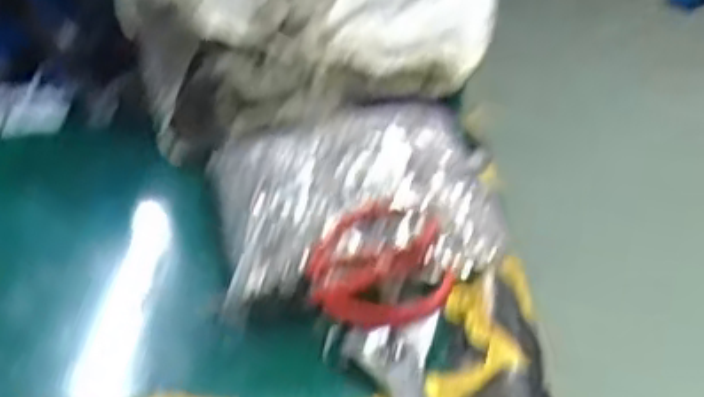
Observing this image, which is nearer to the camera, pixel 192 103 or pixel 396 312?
pixel 396 312

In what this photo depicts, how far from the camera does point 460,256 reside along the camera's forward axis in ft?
2.556

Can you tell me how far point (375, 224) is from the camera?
2.677ft

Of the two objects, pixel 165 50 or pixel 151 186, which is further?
pixel 151 186

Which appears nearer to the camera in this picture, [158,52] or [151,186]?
[158,52]

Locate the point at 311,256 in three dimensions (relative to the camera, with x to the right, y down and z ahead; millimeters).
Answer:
(-31, 44, 782)

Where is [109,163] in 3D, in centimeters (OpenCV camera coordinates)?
(-27.5, -3.9, 115.2)

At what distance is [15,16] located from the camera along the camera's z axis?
1.152 meters

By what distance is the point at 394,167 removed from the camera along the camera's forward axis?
0.862 m

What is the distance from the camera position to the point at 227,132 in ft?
3.171

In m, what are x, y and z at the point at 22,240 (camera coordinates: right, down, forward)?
(-0.337, 0.043, 1.038)

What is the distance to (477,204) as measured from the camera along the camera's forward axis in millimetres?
864

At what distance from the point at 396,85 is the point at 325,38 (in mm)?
89

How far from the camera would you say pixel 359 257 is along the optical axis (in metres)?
0.775

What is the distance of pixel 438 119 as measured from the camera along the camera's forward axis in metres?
0.944

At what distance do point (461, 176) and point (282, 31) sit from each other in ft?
0.813

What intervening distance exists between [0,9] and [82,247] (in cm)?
30.2

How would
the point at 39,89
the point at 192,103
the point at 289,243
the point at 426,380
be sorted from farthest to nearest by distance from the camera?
the point at 39,89, the point at 192,103, the point at 289,243, the point at 426,380

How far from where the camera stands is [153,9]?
0.987 m

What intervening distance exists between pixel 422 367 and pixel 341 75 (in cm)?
41.4

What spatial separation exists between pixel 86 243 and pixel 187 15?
0.269 metres

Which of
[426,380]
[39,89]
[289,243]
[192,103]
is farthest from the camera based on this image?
[39,89]

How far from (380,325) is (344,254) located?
0.275 ft
